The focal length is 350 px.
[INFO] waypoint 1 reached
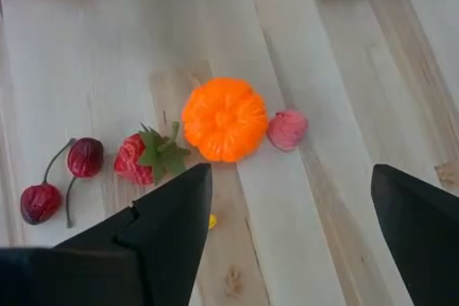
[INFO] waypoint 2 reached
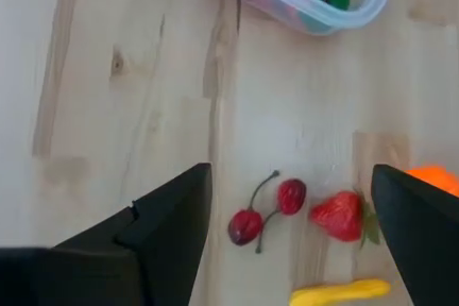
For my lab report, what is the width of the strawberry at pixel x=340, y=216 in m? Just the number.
0.035
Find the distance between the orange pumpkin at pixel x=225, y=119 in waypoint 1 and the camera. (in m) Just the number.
0.199
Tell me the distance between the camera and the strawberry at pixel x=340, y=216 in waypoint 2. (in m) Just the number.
0.216
